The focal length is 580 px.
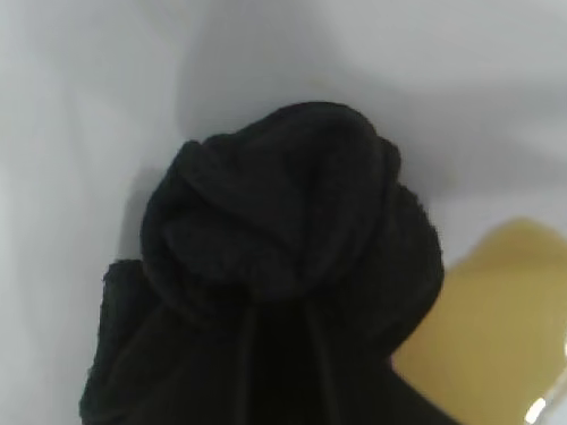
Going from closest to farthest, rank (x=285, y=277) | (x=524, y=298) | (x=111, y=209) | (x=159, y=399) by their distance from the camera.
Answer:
(x=159, y=399)
(x=285, y=277)
(x=524, y=298)
(x=111, y=209)

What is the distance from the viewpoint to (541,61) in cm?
12.8

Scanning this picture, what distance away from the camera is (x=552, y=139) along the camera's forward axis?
5.15 inches

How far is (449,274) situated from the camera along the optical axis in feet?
0.468

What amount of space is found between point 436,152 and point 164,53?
0.075 meters

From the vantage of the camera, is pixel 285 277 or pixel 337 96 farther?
pixel 337 96

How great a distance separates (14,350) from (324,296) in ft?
0.398

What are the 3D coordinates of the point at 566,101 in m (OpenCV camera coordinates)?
(0.062, -0.024, 0.129)

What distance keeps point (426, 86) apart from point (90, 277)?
0.110 meters

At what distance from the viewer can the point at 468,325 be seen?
14.4 centimetres

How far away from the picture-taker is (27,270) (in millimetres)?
179

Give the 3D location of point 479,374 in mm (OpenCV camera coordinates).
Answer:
(47, 39, 145)

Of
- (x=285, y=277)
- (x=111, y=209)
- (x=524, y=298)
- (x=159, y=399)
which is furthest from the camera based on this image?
(x=111, y=209)

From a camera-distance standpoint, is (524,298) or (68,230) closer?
(524,298)

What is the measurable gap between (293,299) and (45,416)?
0.380 feet

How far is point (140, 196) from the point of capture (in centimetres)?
16.3

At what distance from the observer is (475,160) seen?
0.446ft

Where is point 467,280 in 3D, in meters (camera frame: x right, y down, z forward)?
(0.044, 0.016, 0.142)

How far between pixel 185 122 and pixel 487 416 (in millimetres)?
106

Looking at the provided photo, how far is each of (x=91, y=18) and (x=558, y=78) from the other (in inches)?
4.69

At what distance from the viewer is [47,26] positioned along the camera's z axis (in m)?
0.162

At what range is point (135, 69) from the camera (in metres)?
0.156

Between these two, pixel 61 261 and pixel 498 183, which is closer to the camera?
pixel 498 183
